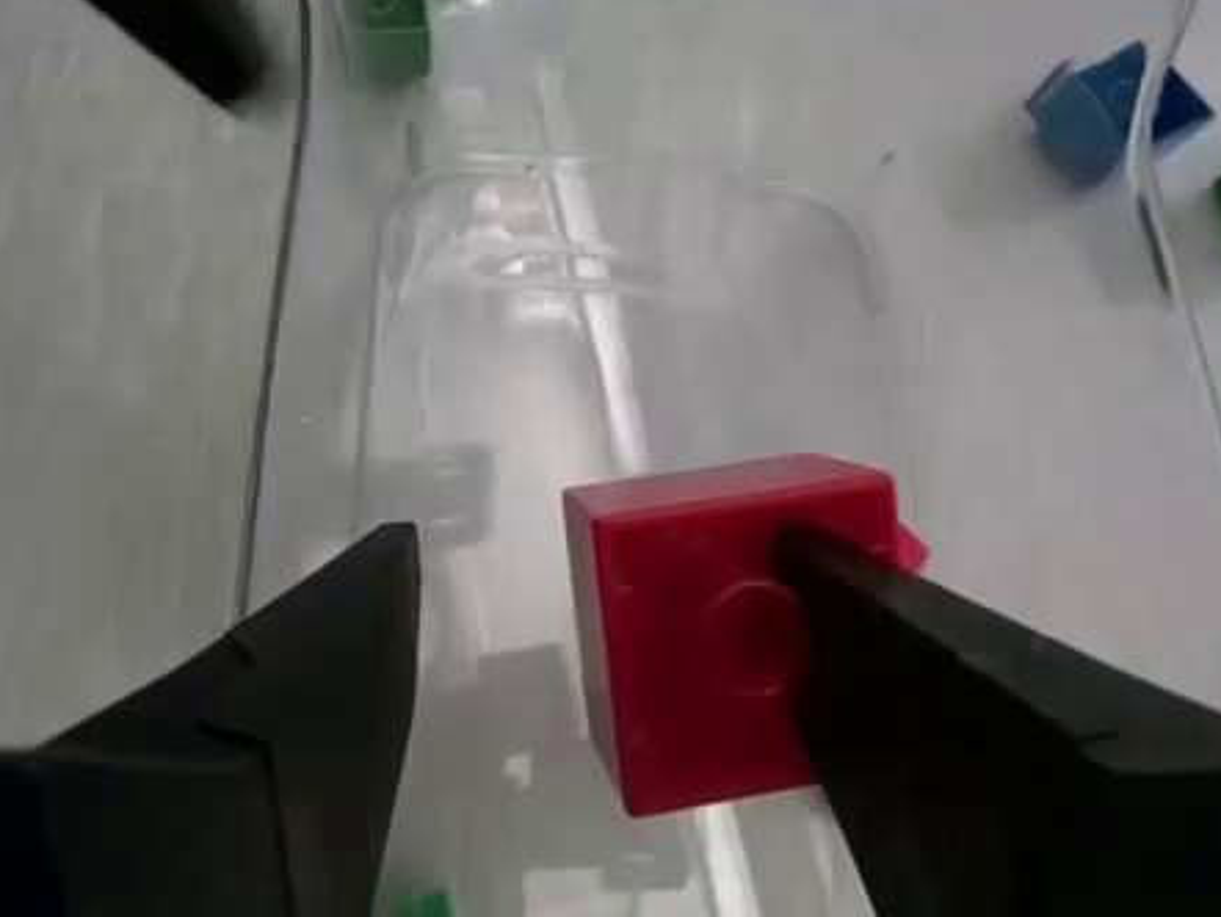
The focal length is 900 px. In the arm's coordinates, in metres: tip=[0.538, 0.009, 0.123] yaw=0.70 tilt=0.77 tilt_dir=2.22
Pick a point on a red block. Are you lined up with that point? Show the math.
Red block: at (736, 628)
Going straight down, the gripper lands at: (591, 574)
Gap right in the image ≈ 0.013 m
Gap up in the image ≈ -0.010 m
Image right, in the arm's axes = (cos(yaw), sin(yaw)) = (cos(0.70), sin(0.70)) = (0.765, 0.644)
Image up, in the arm's axes = (-sin(yaw), cos(yaw)) = (-0.644, 0.765)
Move = gap right × image right + gap up × image up = 0.013 × (0.765, 0.644) + (-0.010) × (-0.644, 0.765) = (0.016, 0.001) m
Target = tip + move = (0.538, 0.009) + (0.016, 0.001) = (0.554, 0.010) m
Length of the move = √(0.016² + 0.001²) = 0.016 m
Lined up (within 0.02 m)? 0.016 < 0.02, so yes
